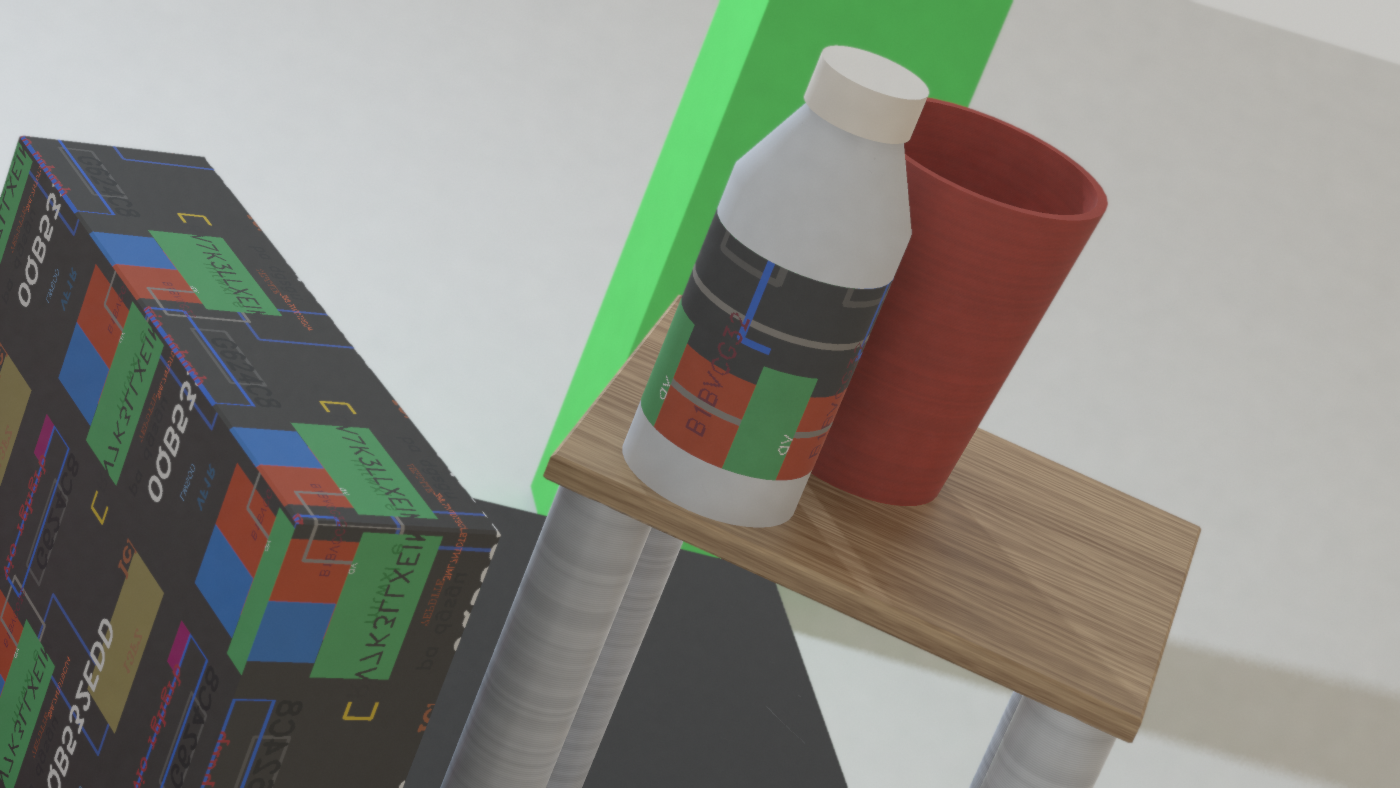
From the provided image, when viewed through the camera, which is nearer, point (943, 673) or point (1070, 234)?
point (1070, 234)

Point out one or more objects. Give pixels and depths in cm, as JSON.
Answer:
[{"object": "bottle", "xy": [782, 299], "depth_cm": 98.4}]

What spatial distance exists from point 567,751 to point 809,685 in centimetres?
39.0

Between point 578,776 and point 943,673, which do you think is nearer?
point 578,776

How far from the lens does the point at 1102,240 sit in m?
4.911

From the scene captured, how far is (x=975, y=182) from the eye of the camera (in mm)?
1077

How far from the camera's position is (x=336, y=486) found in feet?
2.971

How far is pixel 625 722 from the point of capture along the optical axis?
146.9 centimetres

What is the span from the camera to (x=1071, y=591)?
1.052 meters

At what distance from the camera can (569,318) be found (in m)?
4.060

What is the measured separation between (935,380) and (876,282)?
0.187ft

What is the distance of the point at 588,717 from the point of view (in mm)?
1168

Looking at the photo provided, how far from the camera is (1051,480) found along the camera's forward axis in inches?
43.98

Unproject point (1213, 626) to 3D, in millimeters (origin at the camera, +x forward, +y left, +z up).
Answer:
(3952, -538, -243)

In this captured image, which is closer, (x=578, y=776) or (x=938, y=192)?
(x=938, y=192)

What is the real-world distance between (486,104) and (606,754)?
10.323 feet

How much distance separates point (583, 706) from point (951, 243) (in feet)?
0.747

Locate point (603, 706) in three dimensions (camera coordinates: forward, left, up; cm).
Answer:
(116.9, 3.0, -9.7)
